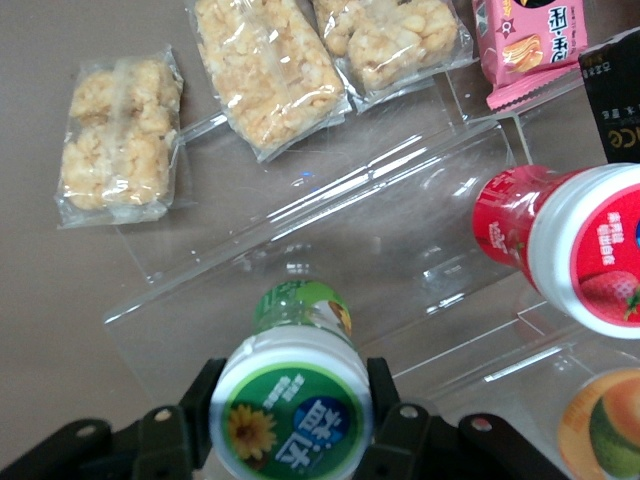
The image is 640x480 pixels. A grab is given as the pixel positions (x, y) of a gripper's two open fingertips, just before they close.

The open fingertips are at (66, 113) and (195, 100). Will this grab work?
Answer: Yes

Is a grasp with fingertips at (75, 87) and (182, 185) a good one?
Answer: No

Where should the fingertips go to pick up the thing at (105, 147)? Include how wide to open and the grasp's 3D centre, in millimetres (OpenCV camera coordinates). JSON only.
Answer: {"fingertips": [[61, 138], [197, 136]], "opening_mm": 88, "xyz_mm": [-126, -67, 247]}

